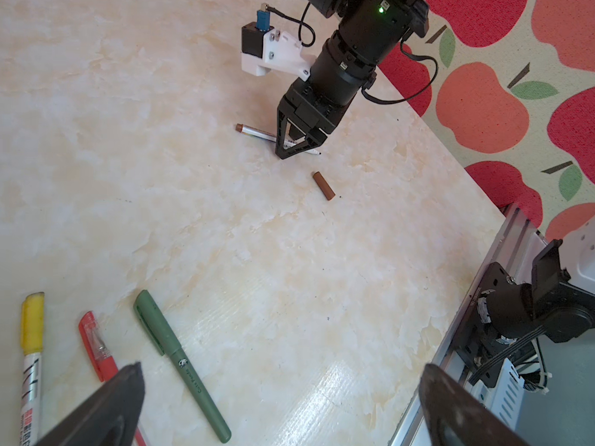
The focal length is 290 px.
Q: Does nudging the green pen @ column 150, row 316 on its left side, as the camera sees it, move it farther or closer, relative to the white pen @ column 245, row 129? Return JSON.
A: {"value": "closer"}
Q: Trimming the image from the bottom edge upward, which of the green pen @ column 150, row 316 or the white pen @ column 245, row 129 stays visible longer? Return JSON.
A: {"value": "the white pen"}
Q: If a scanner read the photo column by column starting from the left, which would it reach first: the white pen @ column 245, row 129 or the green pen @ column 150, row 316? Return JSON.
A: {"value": "the green pen"}
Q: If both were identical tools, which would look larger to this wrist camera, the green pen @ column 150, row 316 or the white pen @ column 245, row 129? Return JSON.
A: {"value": "the green pen"}
